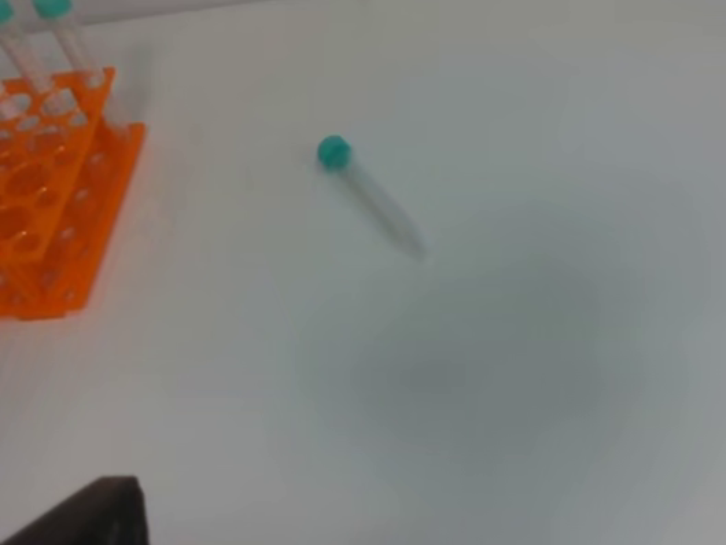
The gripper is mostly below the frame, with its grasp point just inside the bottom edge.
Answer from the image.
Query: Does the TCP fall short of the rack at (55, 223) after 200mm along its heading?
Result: yes
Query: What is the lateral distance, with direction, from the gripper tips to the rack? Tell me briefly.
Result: Around 212mm to the left.
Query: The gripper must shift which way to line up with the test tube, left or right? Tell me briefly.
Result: Left!
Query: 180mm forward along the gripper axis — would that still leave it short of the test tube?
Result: yes
